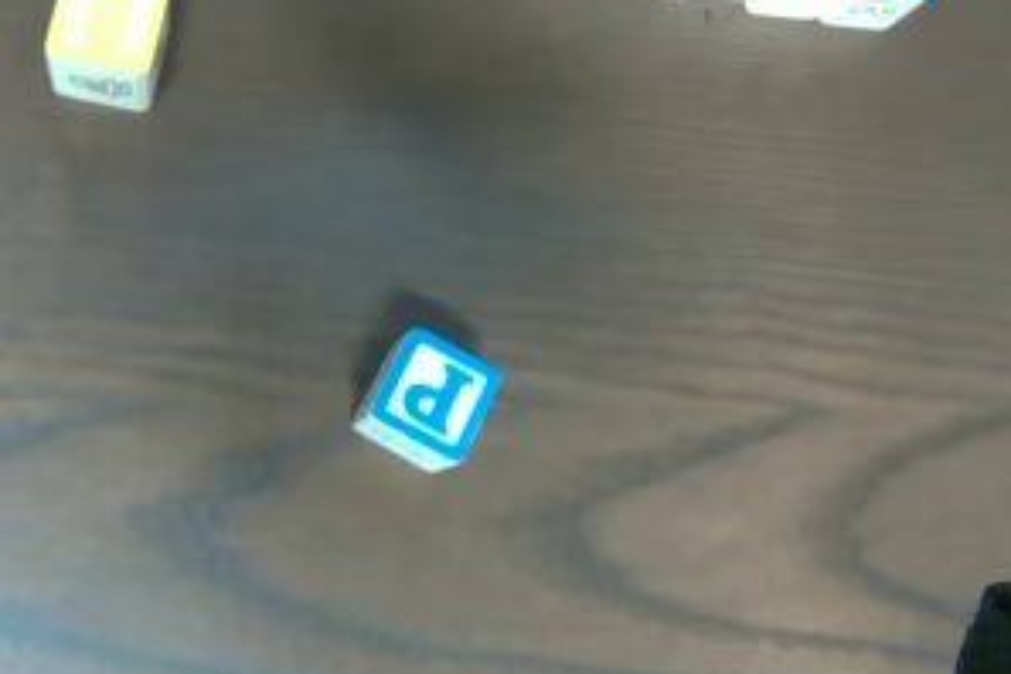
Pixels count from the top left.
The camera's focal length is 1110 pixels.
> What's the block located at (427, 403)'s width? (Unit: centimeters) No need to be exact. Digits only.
3
